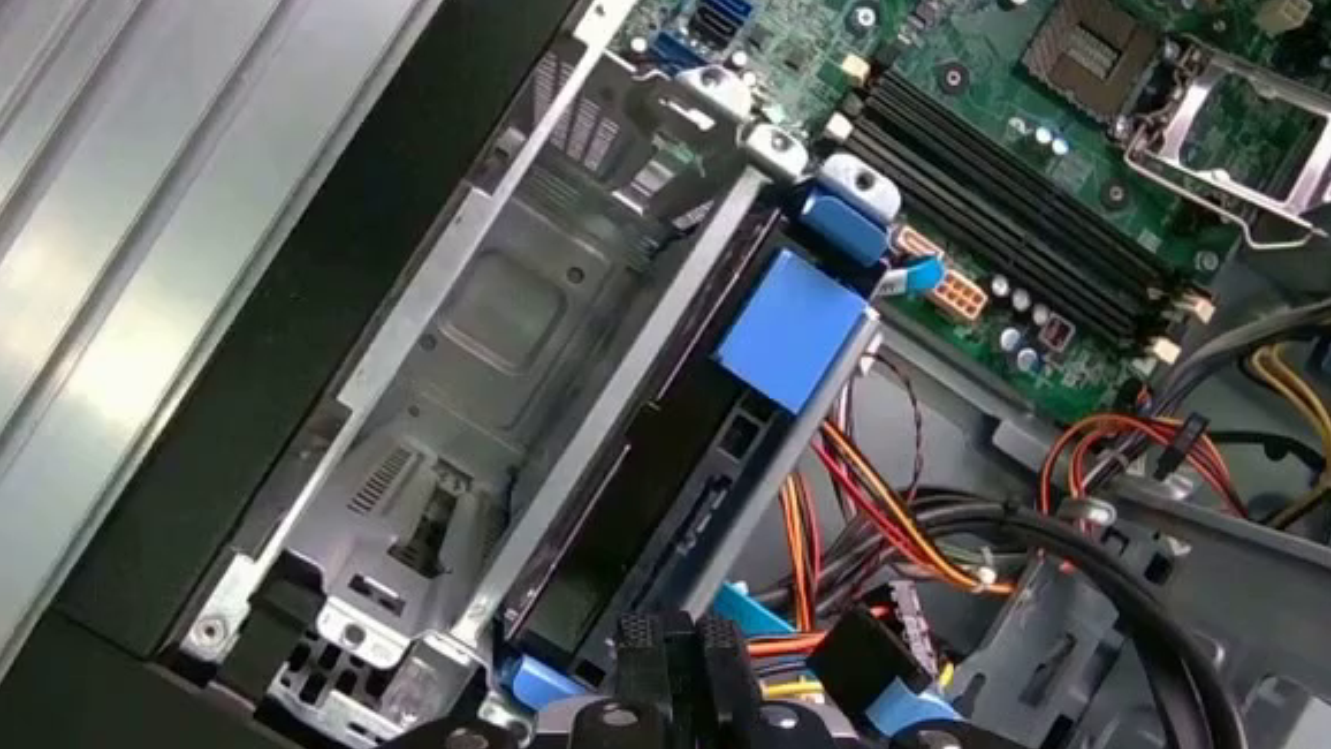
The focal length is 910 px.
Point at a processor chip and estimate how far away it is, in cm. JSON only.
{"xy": [1090, 51], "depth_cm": 33.2}
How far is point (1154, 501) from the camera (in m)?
0.294
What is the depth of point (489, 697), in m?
0.172
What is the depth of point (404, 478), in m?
0.268
